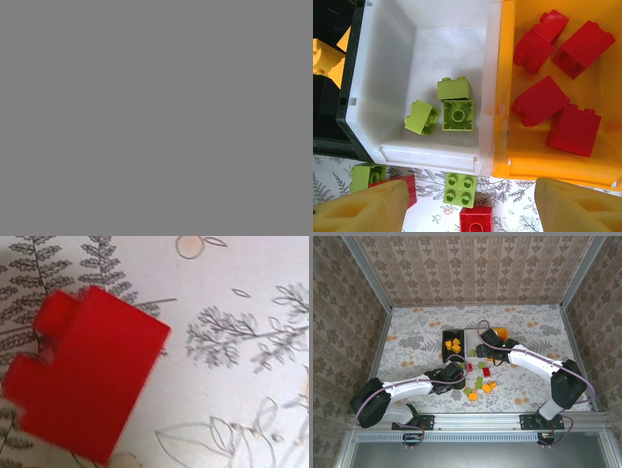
Estimate the distance from the camera to pixel column 54, row 442. Give it in centimeters.
Answer:
about 8.2 cm
Estimate the distance from the camera to pixel column 197, row 334. Give it in centimeters.
Answer:
about 12.5 cm
Estimate the distance from the camera to the red lego seen at column 88, row 369. Give it in centimeters.
Answer:
about 8.3 cm
Estimate the distance from the camera to pixel column 148, row 288. Give it in centimeters.
Answer:
about 11.9 cm
Estimate the distance from the camera to pixel column 158, row 456. Give it in centimeters.
Answer:
about 12.3 cm
Estimate the distance from the camera to pixel column 199, row 352. Give it in centimeters.
Answer:
about 12.5 cm
Give the depth of pixel column 20, row 274 relative to the camera. Give it in centimeters.
Answer:
about 10.7 cm
